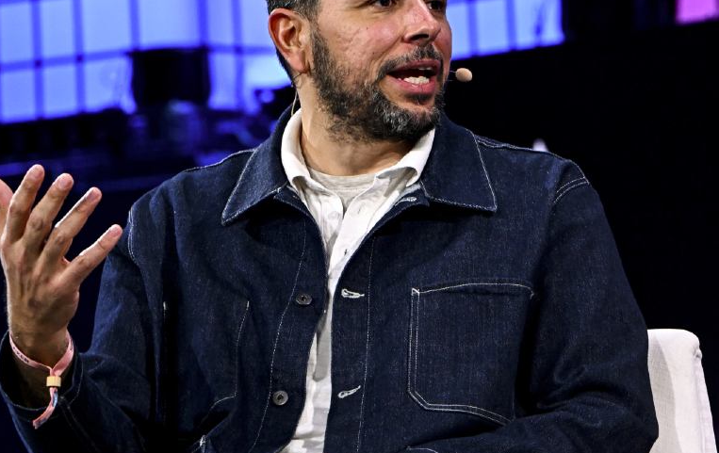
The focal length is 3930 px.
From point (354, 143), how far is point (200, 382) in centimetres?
46

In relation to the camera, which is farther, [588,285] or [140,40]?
[140,40]

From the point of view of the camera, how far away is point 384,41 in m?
5.63

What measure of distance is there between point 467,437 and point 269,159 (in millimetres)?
792

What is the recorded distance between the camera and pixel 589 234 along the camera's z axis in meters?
5.31

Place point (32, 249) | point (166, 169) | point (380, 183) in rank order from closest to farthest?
point (32, 249) < point (380, 183) < point (166, 169)

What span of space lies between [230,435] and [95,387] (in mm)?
238

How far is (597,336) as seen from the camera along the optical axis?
5.10m

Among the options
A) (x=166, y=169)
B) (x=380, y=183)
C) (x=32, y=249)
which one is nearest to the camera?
(x=32, y=249)

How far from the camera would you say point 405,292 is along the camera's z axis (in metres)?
5.30

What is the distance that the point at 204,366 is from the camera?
5.44m

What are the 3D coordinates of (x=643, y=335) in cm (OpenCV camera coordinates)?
(38, 15, 522)

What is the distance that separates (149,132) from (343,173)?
692cm

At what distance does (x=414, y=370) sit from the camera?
519 cm

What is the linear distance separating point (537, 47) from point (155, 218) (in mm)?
5804

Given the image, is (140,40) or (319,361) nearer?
(319,361)

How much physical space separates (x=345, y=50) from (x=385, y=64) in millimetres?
87

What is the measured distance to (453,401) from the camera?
5130 mm

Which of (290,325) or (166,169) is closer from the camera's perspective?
(290,325)

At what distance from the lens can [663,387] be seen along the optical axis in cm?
548

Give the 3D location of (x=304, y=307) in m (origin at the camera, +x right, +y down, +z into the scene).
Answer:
(-0.07, 0.11, 5.37)

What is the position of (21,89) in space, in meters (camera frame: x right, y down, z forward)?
(-1.22, -0.49, 14.25)

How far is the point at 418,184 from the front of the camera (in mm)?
5434
